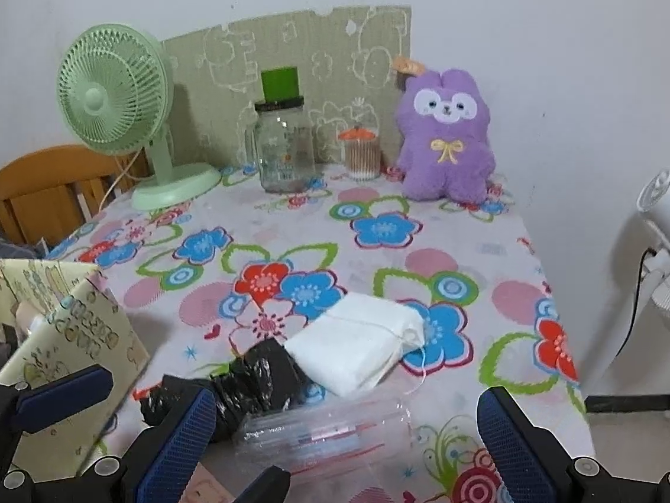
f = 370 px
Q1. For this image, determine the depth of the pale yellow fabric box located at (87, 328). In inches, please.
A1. 7.9

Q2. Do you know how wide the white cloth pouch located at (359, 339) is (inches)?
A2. 3.4

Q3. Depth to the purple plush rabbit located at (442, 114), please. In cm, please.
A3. 44.4

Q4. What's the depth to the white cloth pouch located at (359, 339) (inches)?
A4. 9.8

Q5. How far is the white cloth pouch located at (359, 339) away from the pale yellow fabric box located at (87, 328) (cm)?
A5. 19.0

